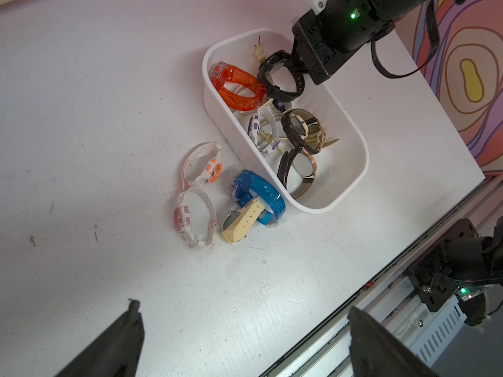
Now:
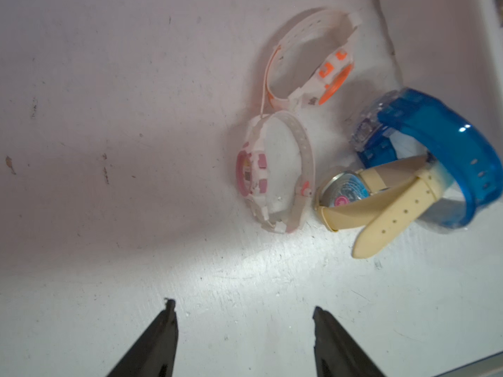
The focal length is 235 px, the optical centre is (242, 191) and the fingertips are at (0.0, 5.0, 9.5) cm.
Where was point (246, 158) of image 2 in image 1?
[178, 210]
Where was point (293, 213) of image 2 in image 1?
[209, 238]
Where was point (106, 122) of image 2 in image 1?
[97, 207]
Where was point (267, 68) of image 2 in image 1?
[183, 170]
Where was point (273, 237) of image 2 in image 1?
[201, 255]
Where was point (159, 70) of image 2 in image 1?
[127, 178]
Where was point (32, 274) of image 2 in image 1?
[41, 312]
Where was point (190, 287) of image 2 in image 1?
[153, 298]
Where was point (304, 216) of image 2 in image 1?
[214, 236]
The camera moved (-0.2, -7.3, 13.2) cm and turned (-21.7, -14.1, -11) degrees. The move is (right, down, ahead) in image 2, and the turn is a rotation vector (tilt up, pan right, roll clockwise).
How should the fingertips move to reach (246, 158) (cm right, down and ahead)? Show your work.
In image 1: (178, 210)
Lens distortion: small, but non-square pixels can throw off triangulation
Depth by eye ≈ 14.0 cm
Right of the camera = (x - centre x) · depth / focal length = (246 - 242) · 14.0 / 235 = 0.2 cm
Down from the camera = (y - centre y) · depth / focal length = (158 - 191) · 14.0 / 235 = -2.0 cm
Offset = (right, down, depth) - fingertips = (0.2, -2.0, 14.0) - (0.0, 5.0, 9.5) = (0.2, -7.0, 4.5) cm
Between the fingers? no
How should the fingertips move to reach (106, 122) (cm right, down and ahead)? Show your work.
In image 1: (97, 207)
Lens distortion: small
Without the rotation = (97, 207) rotated by (21.7, 14.1, 11) degrees = (169, 97)
Parallax in x = 169 - 106 = 63 px
Pixels from centre = 169 - 242 = -73 px
Depth = (focal length · move right - pixels from centre · move ahead) / parallax = (235 · (-0.2) - (-73) · 13.2) / 63 = (-47 - (-963.6)) / 63 = 916.6 / 63 = 14.5 cm
Right of the camera ≈ -8.3 cm
Down from the camera ≈ -4.1 cm
Offset = (right, down, depth) - fingertips = (-8.3, -4.1, 14.5) - (0.0, 5.0, 9.5) = (-8.3, -9.1, 5.0) cm
Between the fingers? no
